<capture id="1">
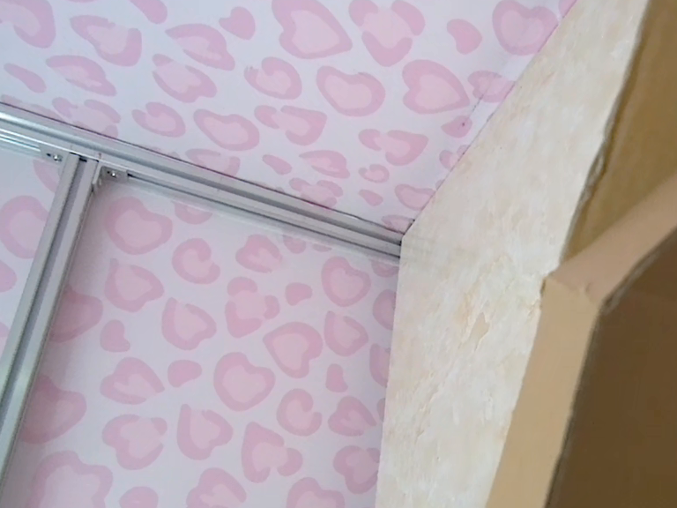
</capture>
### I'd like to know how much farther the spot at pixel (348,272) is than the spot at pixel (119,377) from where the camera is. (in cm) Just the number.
12.0

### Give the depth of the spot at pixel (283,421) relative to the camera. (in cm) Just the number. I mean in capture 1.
79.3

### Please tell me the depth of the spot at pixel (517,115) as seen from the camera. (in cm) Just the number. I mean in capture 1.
54.5

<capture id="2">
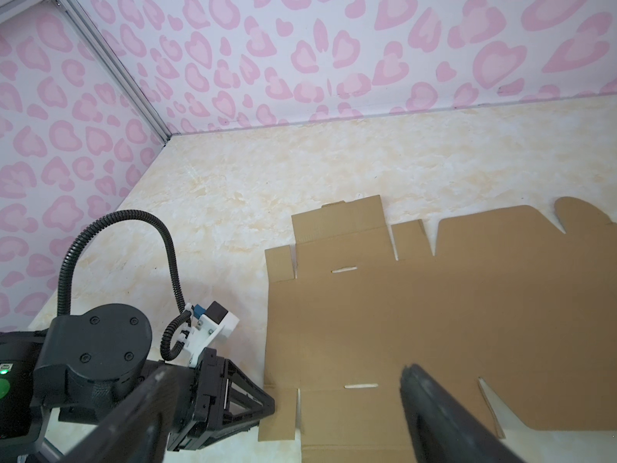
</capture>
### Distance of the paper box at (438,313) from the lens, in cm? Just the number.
33.7

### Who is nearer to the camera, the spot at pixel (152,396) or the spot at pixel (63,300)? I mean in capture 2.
spot at pixel (152,396)

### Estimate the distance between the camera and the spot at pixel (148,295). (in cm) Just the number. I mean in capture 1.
81.8

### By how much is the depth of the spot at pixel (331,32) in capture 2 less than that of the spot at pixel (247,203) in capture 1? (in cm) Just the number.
35.8

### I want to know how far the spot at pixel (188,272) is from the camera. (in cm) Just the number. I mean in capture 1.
84.1

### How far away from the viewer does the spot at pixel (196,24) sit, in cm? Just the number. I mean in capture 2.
56.4

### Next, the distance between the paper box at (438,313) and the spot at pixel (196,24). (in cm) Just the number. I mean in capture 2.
71.0

